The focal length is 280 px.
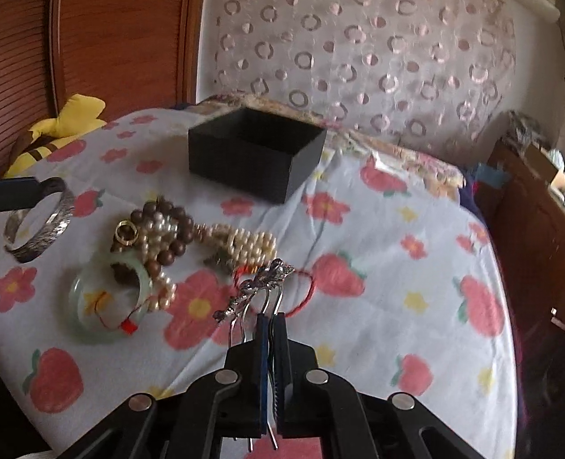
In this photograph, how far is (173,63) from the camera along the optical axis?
109.7cm

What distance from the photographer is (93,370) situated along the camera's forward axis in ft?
0.427

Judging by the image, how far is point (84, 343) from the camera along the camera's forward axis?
14.1 cm

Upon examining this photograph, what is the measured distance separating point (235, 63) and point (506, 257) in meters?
2.367

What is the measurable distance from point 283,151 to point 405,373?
0.309 m

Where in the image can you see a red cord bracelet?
(303,293)

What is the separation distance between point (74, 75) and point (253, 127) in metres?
0.794

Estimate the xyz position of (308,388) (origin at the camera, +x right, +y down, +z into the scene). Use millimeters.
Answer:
(8, 47, 72)

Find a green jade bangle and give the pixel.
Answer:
(111,302)

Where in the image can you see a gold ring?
[126,233]

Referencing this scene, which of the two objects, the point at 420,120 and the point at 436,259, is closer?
the point at 436,259

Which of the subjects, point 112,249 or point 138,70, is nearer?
point 112,249

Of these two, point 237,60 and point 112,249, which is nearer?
point 112,249

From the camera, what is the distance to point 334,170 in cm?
38.0

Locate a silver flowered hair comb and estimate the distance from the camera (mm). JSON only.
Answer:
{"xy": [263, 284], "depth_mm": 148}

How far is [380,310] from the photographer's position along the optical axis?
20.9 centimetres

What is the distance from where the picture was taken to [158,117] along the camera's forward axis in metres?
0.460

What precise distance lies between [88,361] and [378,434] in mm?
175

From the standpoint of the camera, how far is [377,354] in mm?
178

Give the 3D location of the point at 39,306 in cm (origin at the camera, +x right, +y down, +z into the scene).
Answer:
(-19.4, 5.6, 15.0)

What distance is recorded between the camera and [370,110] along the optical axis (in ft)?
6.180
